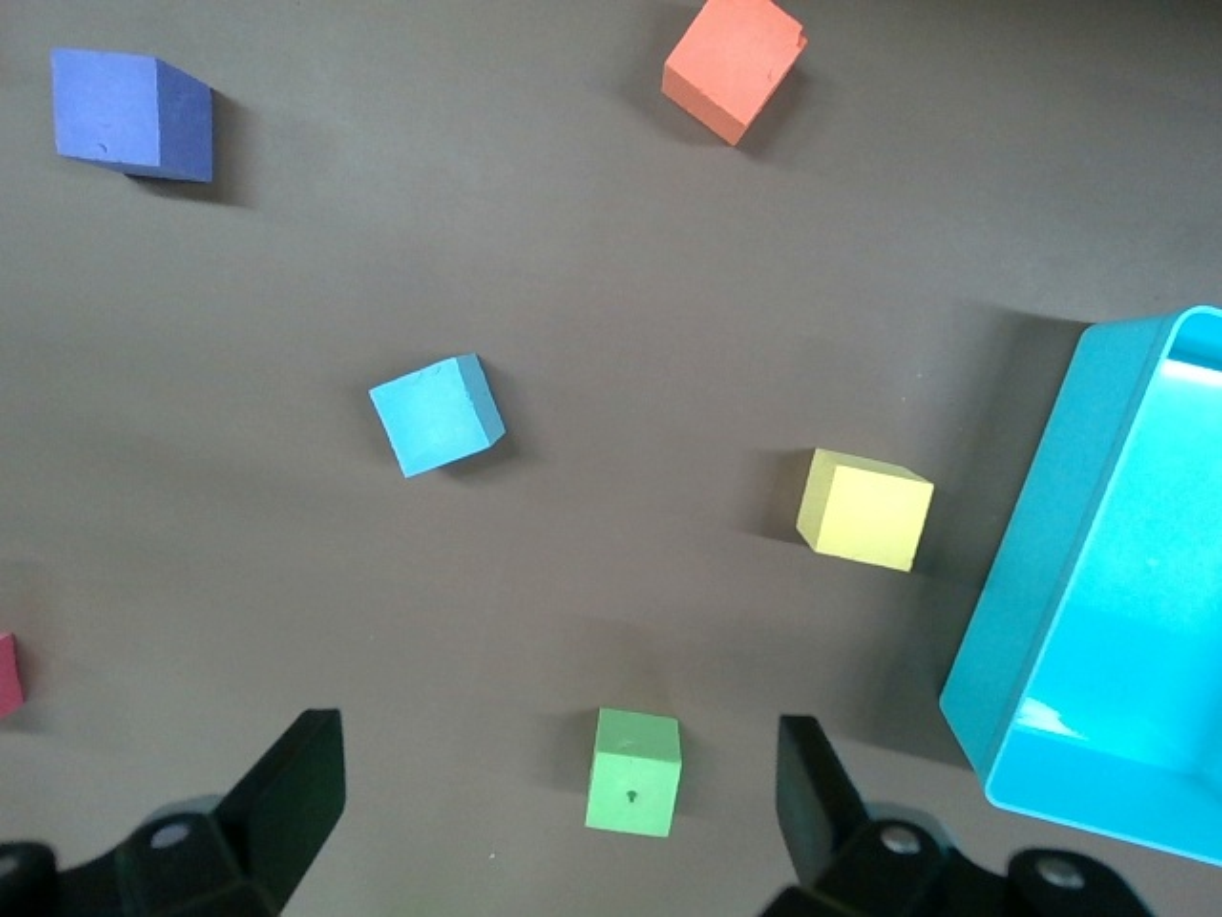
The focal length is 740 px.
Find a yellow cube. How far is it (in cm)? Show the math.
Position in the image: (863, 511)
Edge pixels: (804, 497), (923, 523)
Span in the image = √((923 − 804)² + (523 − 497)²) = 122 px
Actual span ≈ 7.8 cm
Distance from the camera = focal length × actual span / span in the image = 740 × 7.8 / 122 = 47.3 cm
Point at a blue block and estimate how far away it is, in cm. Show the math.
Position in the image: (134, 115)
Edge pixels: (126, 173), (137, 55)
Span in the image = √((137 − 126)² + (173 − 55)²) = 119 px
Actual span ≈ 6.8 cm
Distance from the camera = focal length × actual span / span in the image = 740 × 6.8 / 119 = 42.3 cm
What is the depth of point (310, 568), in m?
0.55
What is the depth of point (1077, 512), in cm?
43.7
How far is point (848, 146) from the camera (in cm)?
47.9
